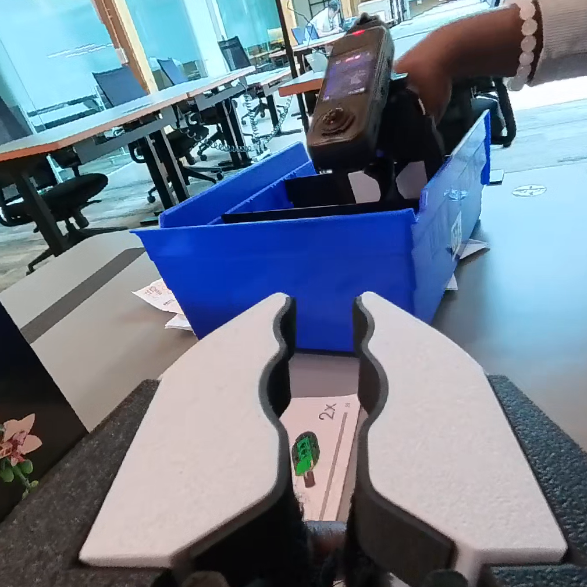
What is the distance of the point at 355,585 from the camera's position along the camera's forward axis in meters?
0.181

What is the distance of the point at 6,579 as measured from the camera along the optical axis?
6.1cm

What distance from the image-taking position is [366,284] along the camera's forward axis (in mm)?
285

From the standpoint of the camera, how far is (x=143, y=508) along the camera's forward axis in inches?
2.72

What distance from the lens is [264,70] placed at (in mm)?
5175

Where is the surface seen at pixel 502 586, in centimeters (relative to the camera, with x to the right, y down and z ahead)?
(2.7, 3.7, 5.5)

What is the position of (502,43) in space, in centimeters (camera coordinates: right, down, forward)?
(16.4, -19.0, 36.6)

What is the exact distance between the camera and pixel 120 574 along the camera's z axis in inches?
2.38

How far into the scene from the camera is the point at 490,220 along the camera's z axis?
1.552 feet

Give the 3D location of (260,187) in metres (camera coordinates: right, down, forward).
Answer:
(-0.028, -0.104, 0.482)

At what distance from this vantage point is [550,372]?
0.864ft

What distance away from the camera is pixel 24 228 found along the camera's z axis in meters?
4.385
